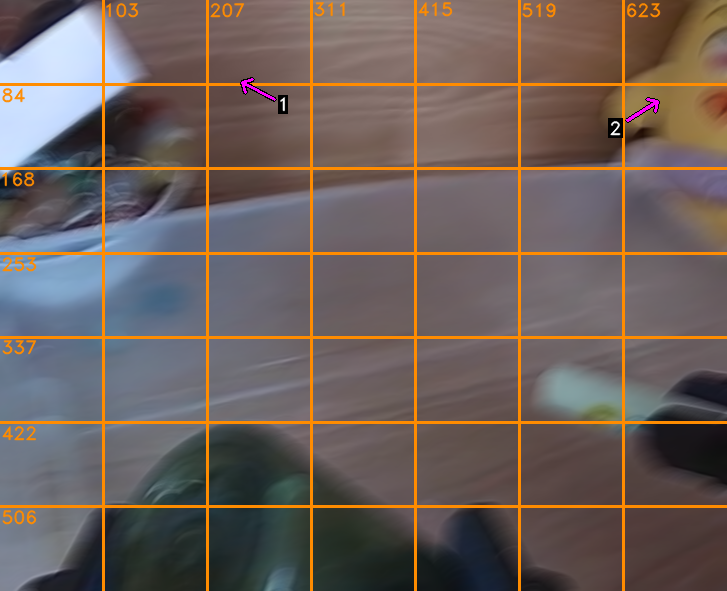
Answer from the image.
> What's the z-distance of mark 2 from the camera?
~35.7 centimetres.
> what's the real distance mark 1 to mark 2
~25.9 centimetres.
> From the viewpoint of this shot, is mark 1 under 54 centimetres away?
Yes.
